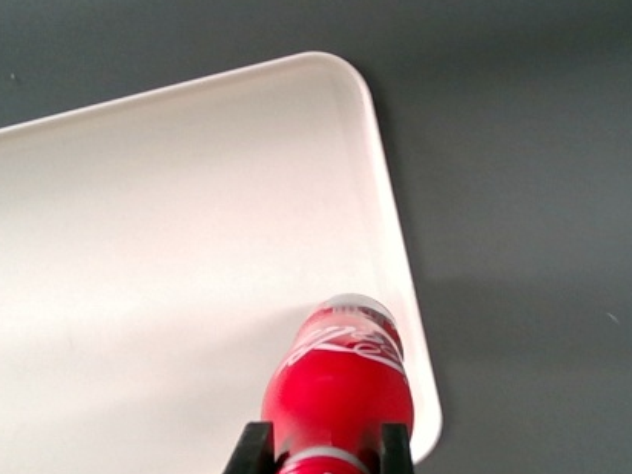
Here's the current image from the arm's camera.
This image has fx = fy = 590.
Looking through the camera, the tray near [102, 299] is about 38.6 centimetres away.
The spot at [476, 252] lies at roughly 36.1 centimetres from the camera.
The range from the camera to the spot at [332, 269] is 37.0 centimetres.
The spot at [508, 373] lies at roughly 36.5 centimetres from the camera.
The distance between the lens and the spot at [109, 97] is 37.5 centimetres.
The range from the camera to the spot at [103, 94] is 37.6 centimetres.
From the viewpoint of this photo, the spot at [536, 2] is 34.7 centimetres away.
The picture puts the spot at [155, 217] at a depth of 37.8 centimetres.
